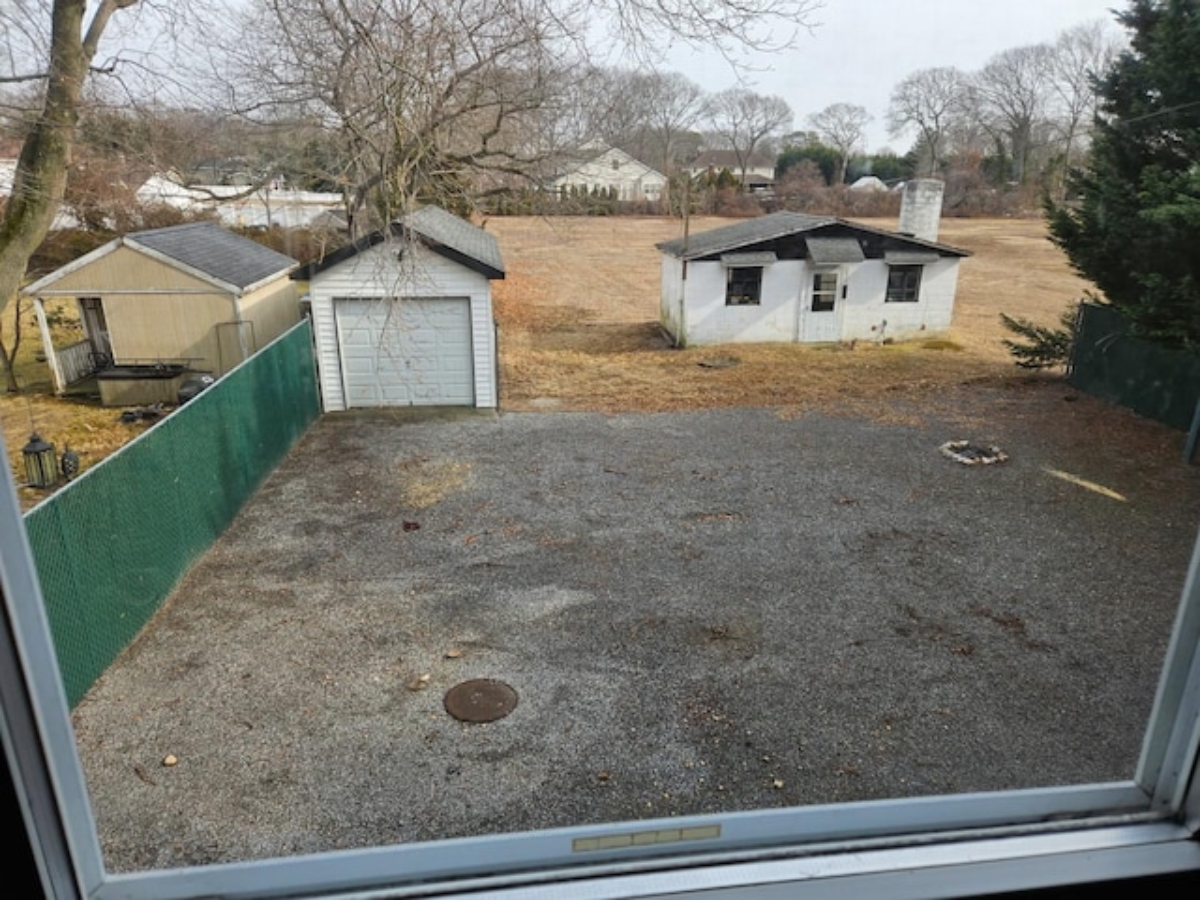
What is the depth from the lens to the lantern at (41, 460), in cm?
419.9
